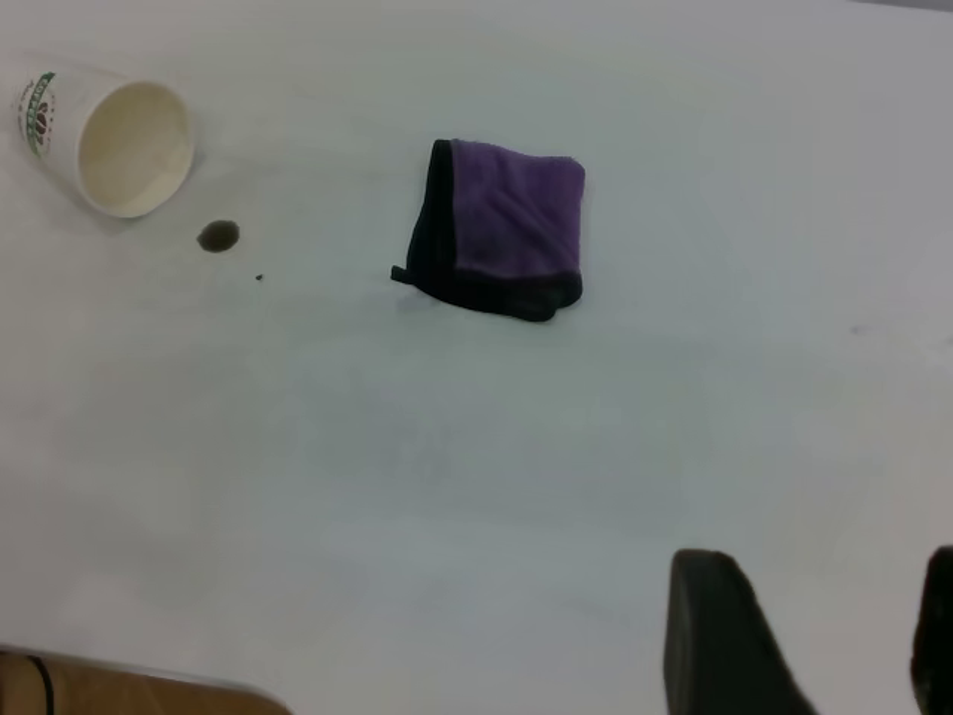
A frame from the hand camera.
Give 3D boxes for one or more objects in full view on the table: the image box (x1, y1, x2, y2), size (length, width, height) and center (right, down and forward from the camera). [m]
1. purple cloth: [451, 140, 585, 279]; [0.100, 0.088, 0.020]; [0.024, -0.094, 0.596] m
2. white paper cup: [12, 64, 195, 217]; [0.107, 0.077, 0.084]; [-0.248, -0.138, 0.581] m

